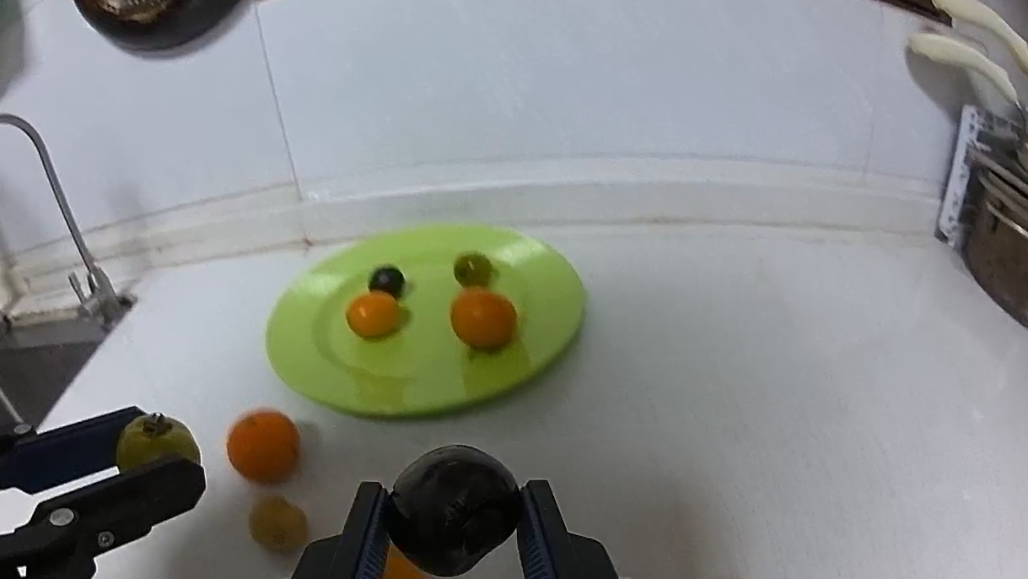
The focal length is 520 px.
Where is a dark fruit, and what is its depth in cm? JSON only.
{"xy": [452, 508], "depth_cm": 10.6}
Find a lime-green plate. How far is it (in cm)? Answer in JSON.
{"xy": [414, 371], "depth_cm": 31.8}
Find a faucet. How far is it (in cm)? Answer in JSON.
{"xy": [100, 303], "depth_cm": 44.5}
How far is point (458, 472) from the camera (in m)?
0.111
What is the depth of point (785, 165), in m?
0.405
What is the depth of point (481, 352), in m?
0.322
